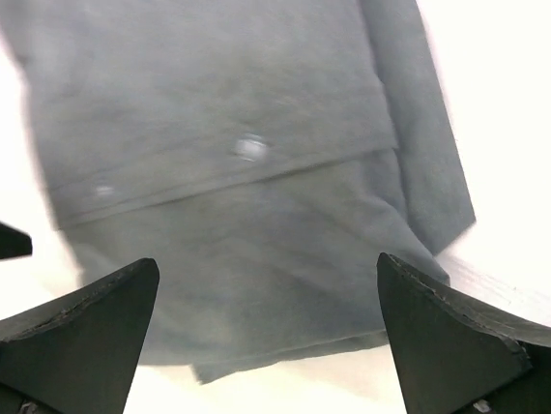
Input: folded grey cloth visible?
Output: Yes
